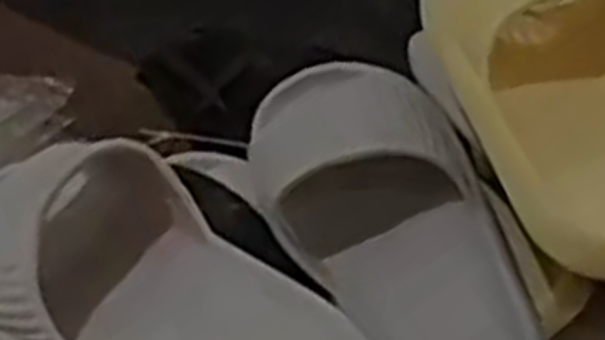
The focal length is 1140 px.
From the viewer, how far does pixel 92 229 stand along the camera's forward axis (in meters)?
0.591

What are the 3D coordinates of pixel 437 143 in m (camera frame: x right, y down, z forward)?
(0.073, -0.014, 0.610)

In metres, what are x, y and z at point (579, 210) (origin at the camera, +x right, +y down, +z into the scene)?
(0.126, 0.018, 0.512)

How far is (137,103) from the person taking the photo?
2.910 ft

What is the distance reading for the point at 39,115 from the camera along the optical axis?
0.901 metres

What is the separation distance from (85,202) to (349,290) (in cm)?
14.1

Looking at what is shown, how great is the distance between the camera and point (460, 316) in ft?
1.782

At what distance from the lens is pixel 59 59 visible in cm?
95.4

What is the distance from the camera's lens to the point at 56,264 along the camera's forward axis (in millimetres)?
587

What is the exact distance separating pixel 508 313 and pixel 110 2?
0.863 meters

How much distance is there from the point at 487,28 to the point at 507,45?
0.051 meters

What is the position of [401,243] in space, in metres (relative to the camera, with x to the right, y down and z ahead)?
(0.050, 0.037, 0.577)

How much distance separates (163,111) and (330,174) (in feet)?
0.917

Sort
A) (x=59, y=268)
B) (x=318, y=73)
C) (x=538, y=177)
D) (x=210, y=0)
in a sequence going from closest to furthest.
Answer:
1. (x=538, y=177)
2. (x=59, y=268)
3. (x=318, y=73)
4. (x=210, y=0)

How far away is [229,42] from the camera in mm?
922

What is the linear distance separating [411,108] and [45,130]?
359 millimetres

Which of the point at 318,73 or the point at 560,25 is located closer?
the point at 560,25

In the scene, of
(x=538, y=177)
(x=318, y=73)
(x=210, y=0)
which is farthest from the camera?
(x=210, y=0)

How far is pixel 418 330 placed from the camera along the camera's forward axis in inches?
21.61

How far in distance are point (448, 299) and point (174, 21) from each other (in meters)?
0.745

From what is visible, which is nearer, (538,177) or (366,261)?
(538,177)

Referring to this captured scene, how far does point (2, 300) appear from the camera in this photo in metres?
0.518

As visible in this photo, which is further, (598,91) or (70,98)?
(70,98)
